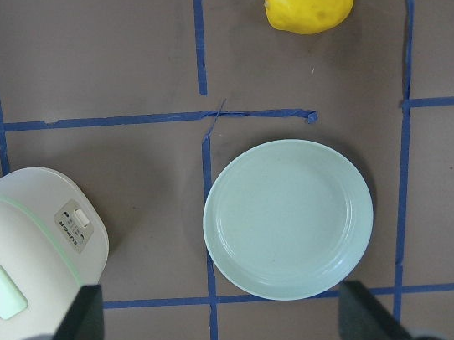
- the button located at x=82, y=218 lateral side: left
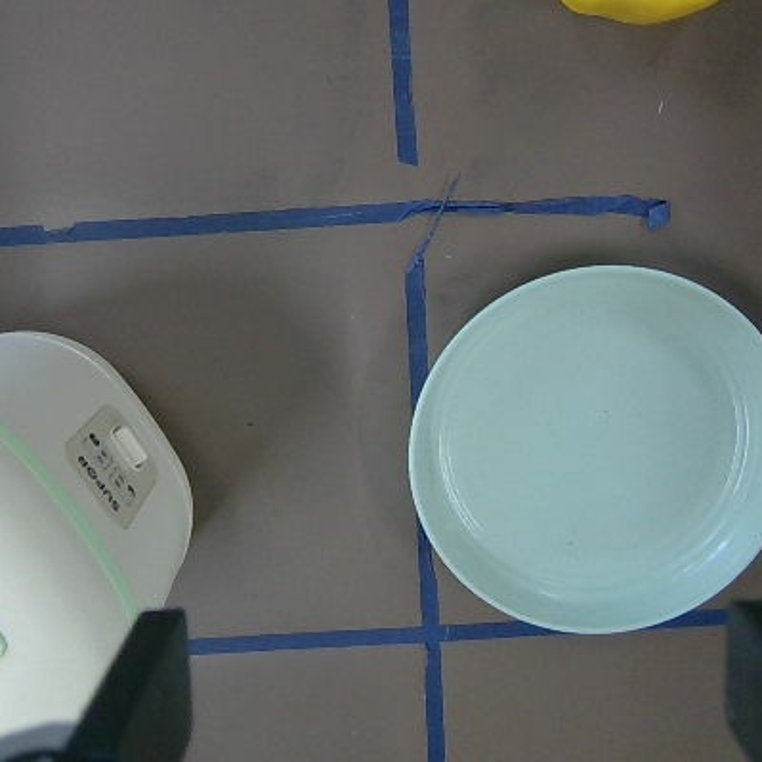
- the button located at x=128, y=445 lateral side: left
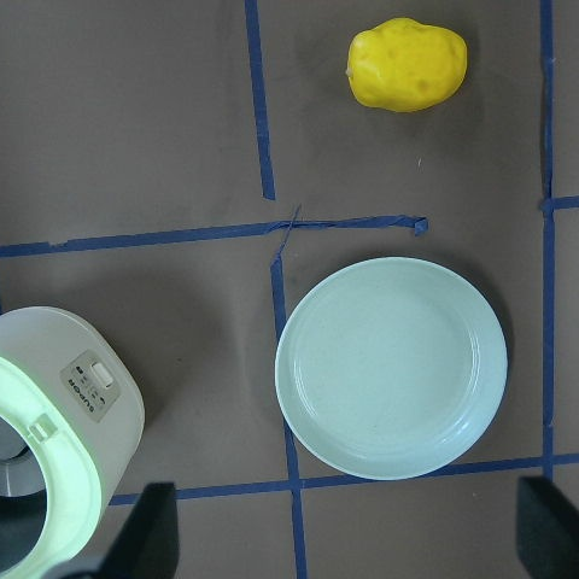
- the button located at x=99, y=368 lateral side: left
